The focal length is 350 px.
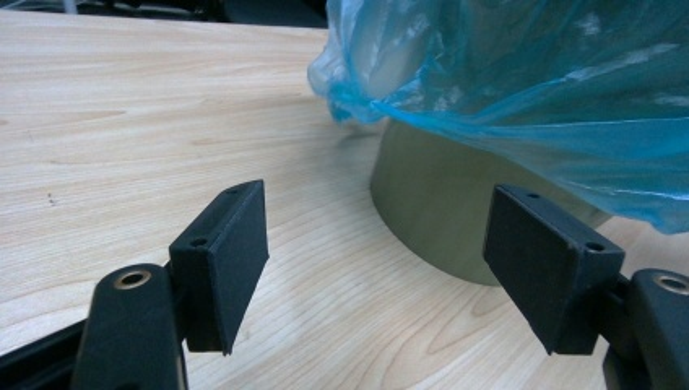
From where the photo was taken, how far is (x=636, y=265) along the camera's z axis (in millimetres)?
335

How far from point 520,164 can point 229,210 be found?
0.542 feet

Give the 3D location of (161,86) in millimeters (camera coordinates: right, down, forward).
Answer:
(-169, -100, 326)

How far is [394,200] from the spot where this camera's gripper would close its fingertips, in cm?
15.2

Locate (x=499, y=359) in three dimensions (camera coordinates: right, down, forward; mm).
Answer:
(97, 102, 215)

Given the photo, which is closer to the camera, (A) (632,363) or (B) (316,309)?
(A) (632,363)

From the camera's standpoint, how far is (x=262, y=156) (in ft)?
0.963

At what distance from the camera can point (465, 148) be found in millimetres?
205

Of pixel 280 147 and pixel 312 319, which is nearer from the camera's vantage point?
pixel 312 319

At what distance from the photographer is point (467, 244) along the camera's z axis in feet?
0.772

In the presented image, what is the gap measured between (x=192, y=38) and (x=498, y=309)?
430 mm

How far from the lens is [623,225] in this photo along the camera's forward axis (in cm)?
38.6

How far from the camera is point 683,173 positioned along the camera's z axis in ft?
0.479

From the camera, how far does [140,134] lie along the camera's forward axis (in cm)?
27.1

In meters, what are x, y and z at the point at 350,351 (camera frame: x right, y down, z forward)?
(0.004, 0.086, 0.192)

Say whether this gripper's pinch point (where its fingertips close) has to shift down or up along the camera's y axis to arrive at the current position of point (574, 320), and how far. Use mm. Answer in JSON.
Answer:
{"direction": "down", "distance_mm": 19}

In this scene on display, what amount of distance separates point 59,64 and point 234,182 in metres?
0.203

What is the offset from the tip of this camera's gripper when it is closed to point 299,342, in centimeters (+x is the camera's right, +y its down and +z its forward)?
(-3.4, 7.2, 7.6)

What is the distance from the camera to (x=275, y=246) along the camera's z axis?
23.0 centimetres

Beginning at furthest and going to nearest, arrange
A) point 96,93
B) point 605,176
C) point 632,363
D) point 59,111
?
point 96,93, point 59,111, point 605,176, point 632,363

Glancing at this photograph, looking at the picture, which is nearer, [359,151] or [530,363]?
[530,363]

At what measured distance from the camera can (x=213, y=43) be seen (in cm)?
42.5

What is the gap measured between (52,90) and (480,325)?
0.367 m

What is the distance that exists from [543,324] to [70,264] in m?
0.215

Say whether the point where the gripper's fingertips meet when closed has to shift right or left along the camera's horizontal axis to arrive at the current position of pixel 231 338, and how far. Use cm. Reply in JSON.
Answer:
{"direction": "left", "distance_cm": 3.5}

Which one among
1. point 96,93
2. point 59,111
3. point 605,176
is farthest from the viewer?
point 96,93

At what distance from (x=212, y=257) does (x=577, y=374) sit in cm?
25.7
